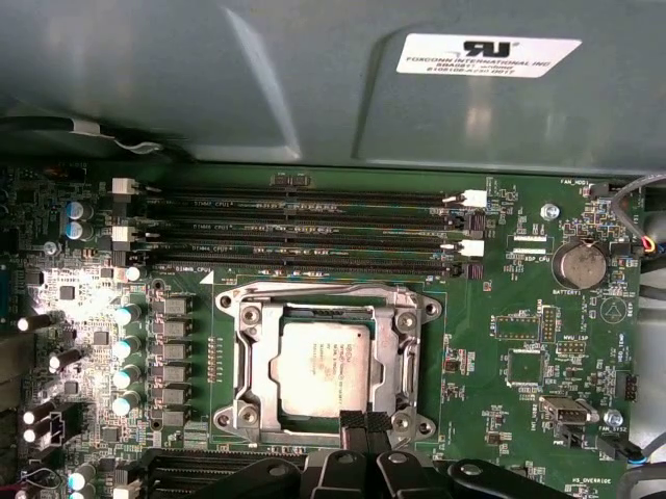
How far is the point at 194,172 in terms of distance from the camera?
0.613 feet

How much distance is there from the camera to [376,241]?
7.31 inches

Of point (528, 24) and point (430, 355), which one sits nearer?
point (528, 24)

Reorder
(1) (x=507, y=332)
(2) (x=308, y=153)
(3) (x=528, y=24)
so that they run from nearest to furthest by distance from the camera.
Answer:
(3) (x=528, y=24) → (2) (x=308, y=153) → (1) (x=507, y=332)

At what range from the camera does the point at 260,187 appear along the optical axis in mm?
186

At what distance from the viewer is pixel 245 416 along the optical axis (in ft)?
0.611

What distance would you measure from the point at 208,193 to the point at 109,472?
0.460 ft

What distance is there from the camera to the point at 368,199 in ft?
0.607

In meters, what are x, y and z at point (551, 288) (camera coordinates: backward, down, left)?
(-0.188, 0.015, -0.100)

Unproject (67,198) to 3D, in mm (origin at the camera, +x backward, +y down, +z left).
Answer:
(-188, -26, 123)

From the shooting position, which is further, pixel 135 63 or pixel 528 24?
pixel 135 63

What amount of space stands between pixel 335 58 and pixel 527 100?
0.050m

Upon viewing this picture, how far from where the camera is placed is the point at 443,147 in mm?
149

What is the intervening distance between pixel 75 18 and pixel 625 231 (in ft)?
0.706

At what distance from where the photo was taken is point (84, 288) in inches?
7.46

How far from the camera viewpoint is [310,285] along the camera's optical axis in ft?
0.613

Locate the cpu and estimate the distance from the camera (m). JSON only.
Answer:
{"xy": [317, 369], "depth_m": 0.182}

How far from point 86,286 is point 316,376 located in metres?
0.114
